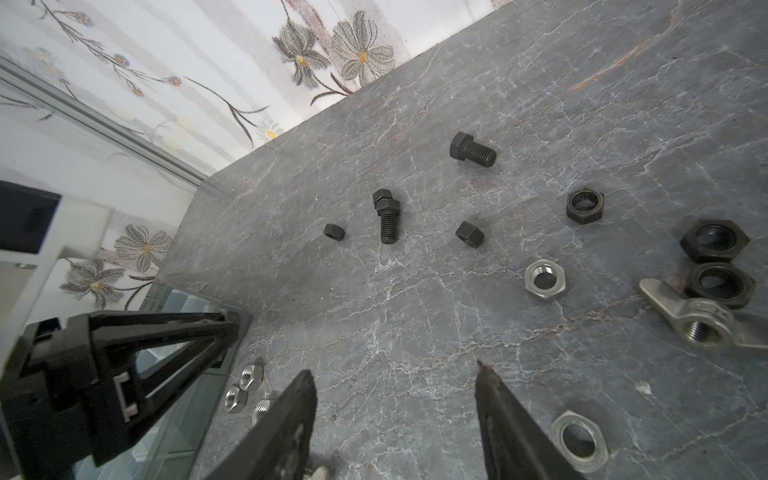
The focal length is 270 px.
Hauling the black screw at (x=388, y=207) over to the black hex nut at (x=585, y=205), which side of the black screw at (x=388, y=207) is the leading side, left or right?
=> right
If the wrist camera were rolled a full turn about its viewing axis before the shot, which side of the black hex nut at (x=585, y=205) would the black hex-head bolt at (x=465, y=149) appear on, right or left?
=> left
